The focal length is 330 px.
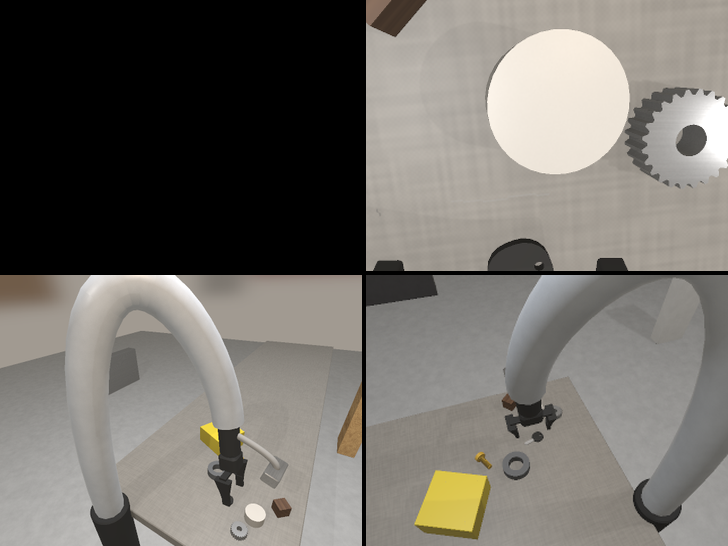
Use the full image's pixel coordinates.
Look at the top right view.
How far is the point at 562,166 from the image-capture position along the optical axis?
10.6 cm

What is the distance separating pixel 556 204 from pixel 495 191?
26mm

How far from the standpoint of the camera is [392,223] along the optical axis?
121 mm

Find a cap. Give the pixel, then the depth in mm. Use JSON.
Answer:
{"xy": [558, 101], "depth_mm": 102}

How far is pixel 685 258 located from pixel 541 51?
0.368 feet

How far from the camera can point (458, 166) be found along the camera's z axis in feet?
0.40

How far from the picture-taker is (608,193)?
138mm

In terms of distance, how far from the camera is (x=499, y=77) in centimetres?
9.7

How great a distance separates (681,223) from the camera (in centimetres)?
14.7

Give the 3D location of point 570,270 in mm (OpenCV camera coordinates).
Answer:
(9, 57, 141)

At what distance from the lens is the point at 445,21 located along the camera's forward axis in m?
0.11

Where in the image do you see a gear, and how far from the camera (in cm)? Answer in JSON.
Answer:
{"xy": [695, 141], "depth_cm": 13.1}

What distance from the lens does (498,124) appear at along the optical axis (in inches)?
3.91

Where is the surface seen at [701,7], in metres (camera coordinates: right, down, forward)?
(0.055, -0.046, 0.131)
